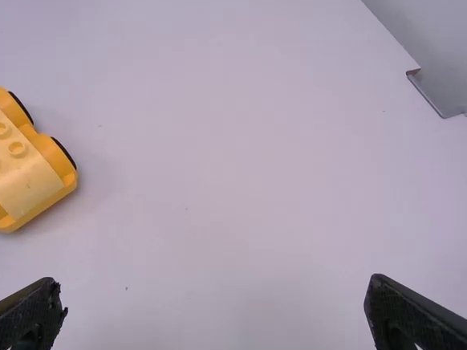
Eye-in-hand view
Q: Is the orange-yellow plastic brick within 5 cm of the gripper's line of approach? Yes or no?
A: No
Q: What is the projected distance from the fingertips to the orange-yellow plastic brick along the approach direction in centimetres?
A: 8 cm
